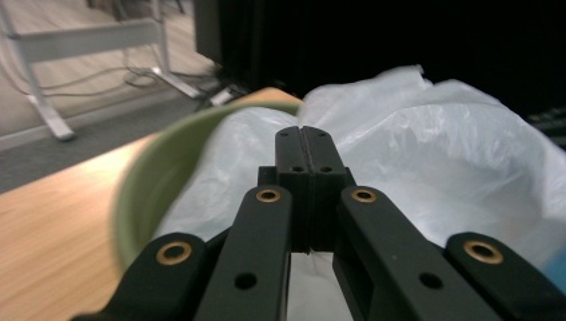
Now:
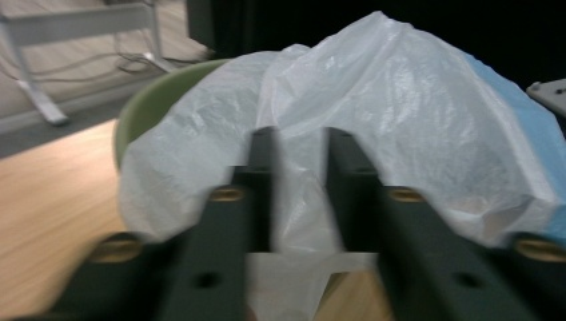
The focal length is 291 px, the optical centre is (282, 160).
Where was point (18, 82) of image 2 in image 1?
[27, 96]
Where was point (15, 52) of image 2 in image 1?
[26, 67]
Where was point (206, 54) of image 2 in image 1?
[213, 68]
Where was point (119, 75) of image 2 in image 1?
[127, 90]
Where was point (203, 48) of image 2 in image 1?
[210, 63]
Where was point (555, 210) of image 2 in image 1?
out of view
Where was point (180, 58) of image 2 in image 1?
[187, 72]
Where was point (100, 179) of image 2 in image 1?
[104, 216]
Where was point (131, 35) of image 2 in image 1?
[140, 50]
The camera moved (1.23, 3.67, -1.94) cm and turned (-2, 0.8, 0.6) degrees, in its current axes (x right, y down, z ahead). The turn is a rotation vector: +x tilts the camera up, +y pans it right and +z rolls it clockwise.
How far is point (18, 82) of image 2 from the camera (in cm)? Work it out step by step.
Match in image 1: (27, 96)
Lens distortion: small
Without the rotation = (27, 96) rotated by (2, -0.8, -0.6) degrees = (17, 87)
Parallax in y = 87 - 82 = 5 px, too small to triangulate
Estimated depth ≈ 163.1 cm
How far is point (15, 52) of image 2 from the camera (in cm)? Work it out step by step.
Match in image 1: (26, 67)
Lens distortion: small
Without the rotation = (26, 67) rotated by (2, -0.8, -0.6) degrees = (15, 57)
Parallax in y = 57 - 52 = 5 px, too small to triangulate
Estimated depth ≈ 141.4 cm
